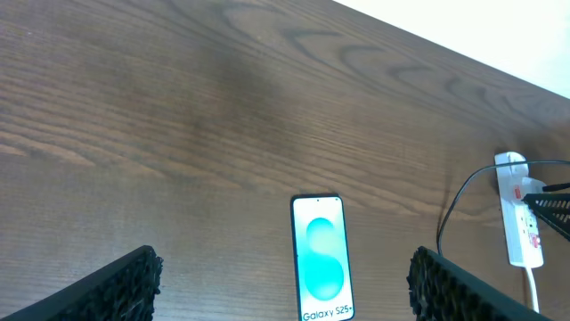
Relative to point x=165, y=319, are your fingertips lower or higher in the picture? higher
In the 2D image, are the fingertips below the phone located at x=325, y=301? no
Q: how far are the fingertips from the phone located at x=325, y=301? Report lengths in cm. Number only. 30.3
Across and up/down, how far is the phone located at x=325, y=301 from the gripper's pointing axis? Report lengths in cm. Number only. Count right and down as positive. (4.8, 24.3)
